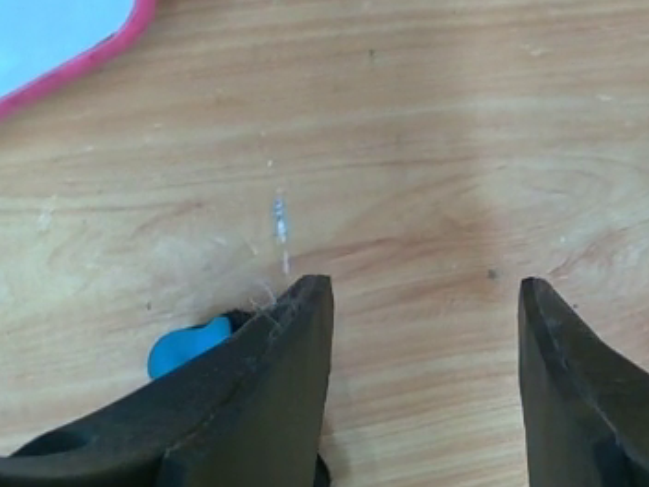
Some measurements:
In camera coordinates, the spot at x=537, y=117 has a depth of 25 cm.
From the lens, the spot at x=471, y=251 is about 26 cm away.
The distance separating the spot at x=537, y=117 and the spot at x=471, y=251 is roughly 5 cm.
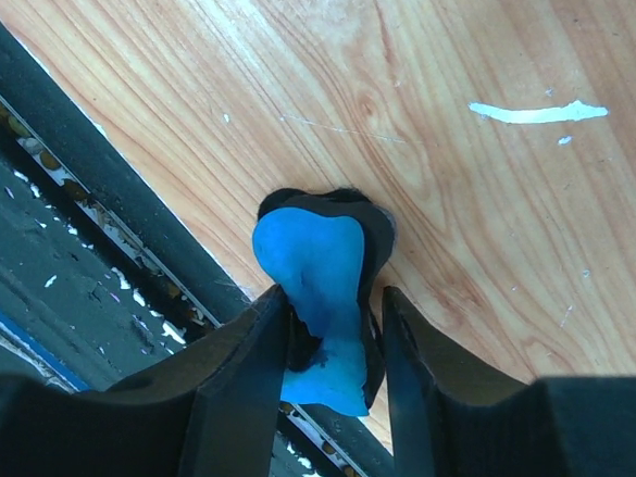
In camera coordinates, the spot at x=427, y=181 has a depth of 13 cm.
From the lens, the spot at x=112, y=203 is about 17 cm away.
The distance separating the spot at x=307, y=314 and the spot at x=150, y=133 is roughly 7 cm.
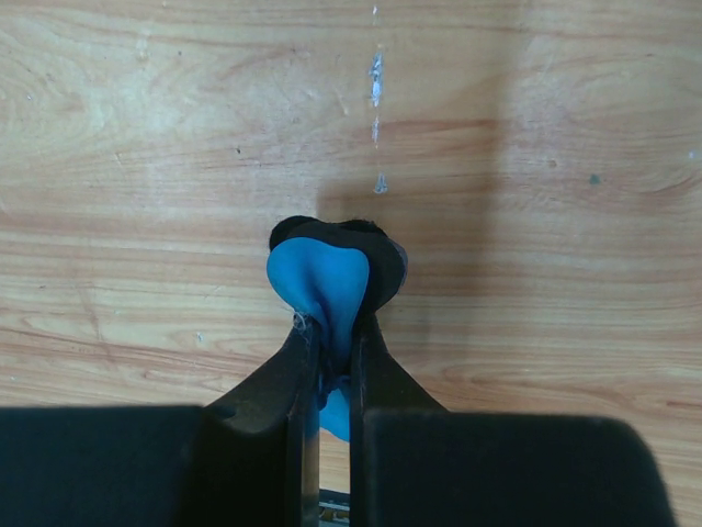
In camera coordinates, the spot at x=125, y=94 has a depth of 16 cm.
From the lens, the spot at x=700, y=23 is about 12 cm away.
The distance separating the spot at x=136, y=212 and the spot at x=611, y=294 is roughly 17 cm.
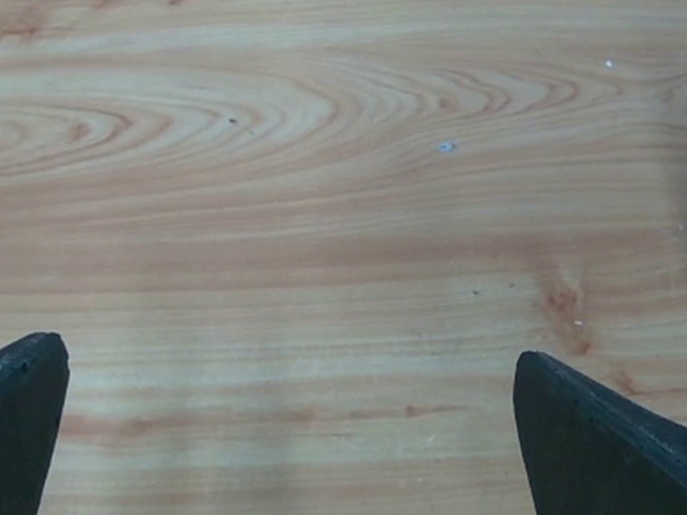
In camera coordinates, the spot at x=686, y=99 has a depth of 33 cm.
From the lens, the spot at x=361, y=418 is about 27 cm away.
The distance separating the spot at x=562, y=43 and the spot at x=361, y=418 is roughly 18 cm.
